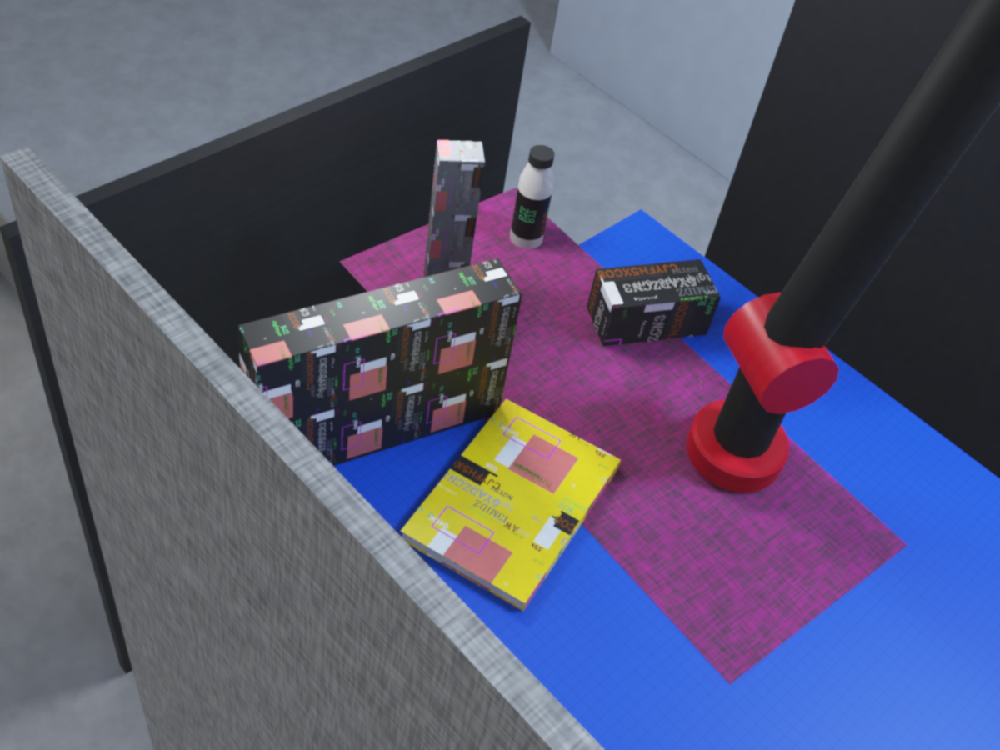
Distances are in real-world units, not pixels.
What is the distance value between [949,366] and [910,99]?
721 millimetres

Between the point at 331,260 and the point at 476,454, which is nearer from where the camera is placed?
the point at 476,454

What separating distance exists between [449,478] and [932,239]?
753 mm

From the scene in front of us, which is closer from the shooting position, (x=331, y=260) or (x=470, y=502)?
(x=470, y=502)

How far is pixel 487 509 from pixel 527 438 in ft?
0.34

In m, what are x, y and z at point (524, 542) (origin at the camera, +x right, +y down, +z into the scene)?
(0.025, 0.167, 1.136)

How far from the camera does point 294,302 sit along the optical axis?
5.107 ft

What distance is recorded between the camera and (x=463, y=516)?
45.15 inches

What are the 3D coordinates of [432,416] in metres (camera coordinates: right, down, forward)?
(-0.071, 0.044, 1.202)

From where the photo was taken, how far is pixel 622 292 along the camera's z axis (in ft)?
4.32

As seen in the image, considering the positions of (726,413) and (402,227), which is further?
(402,227)

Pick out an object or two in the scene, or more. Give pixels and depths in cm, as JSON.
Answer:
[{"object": "book", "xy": [511, 503], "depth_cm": 116.4}]

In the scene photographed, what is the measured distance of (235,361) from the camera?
1546 mm

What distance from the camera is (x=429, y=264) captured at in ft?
4.36

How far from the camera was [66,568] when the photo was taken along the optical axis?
198.9cm

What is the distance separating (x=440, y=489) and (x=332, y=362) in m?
0.19

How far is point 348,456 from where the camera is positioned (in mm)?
1185

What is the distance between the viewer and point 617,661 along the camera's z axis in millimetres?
1080
